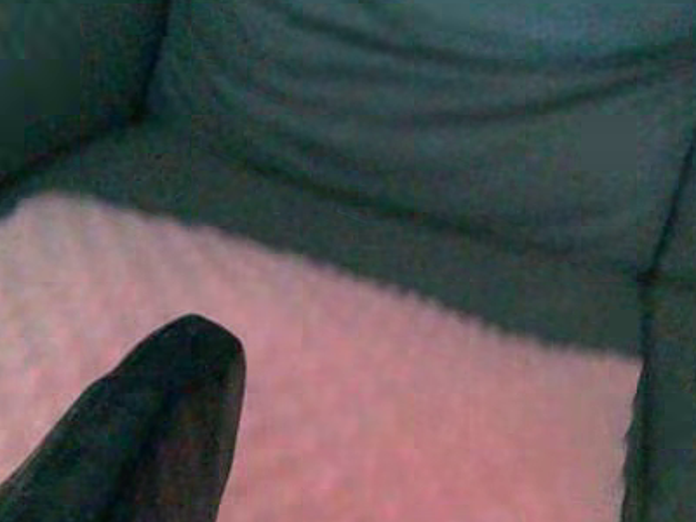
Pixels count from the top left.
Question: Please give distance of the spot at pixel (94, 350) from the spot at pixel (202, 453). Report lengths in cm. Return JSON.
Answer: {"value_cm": 28.3}

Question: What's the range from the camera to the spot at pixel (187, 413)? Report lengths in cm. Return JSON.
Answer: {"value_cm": 7.8}

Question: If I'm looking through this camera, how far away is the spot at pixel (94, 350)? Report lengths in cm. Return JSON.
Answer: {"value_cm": 34.6}

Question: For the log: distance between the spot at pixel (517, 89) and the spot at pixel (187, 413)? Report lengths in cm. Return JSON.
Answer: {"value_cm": 54.8}

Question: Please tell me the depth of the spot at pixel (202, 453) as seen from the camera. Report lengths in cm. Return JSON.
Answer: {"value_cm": 8.4}

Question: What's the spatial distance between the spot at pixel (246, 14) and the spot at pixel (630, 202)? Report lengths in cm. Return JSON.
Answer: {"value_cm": 36.4}

